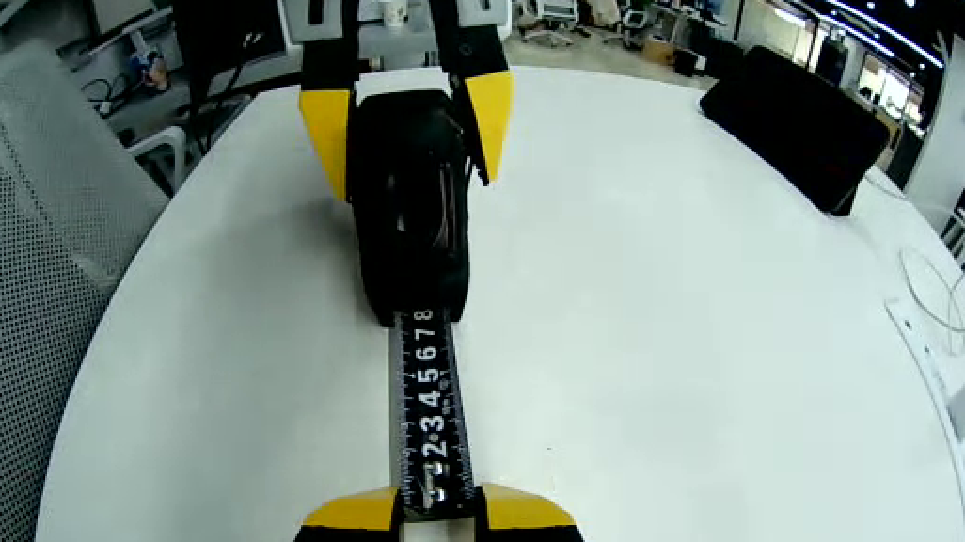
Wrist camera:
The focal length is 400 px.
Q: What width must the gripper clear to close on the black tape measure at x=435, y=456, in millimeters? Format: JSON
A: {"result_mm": 22}
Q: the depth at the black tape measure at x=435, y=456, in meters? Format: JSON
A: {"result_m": 0.128}
